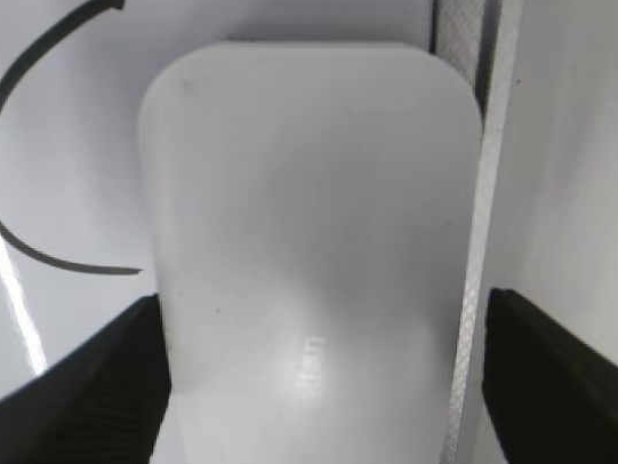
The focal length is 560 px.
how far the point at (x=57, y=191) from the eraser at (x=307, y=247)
Approx. 7.1 cm
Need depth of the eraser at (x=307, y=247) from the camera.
Approx. 10.6 cm
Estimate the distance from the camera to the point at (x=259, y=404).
Approx. 12.3 cm
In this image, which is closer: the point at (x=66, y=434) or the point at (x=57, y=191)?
The point at (x=66, y=434)
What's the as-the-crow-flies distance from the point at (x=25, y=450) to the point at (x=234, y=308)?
Approx. 4.8 cm
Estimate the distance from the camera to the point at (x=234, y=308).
Approx. 11.2 cm
